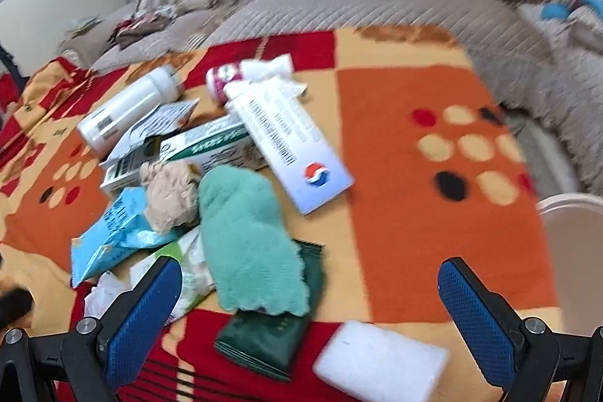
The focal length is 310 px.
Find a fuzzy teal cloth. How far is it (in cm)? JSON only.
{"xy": [254, 263], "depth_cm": 16.8}
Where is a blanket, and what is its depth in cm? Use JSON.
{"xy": [444, 185], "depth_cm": 23.0}
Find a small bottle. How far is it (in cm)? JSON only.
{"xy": [251, 68], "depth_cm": 36.2}
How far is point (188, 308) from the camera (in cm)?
19.0
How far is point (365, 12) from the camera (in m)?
0.944
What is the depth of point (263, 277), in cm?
16.3
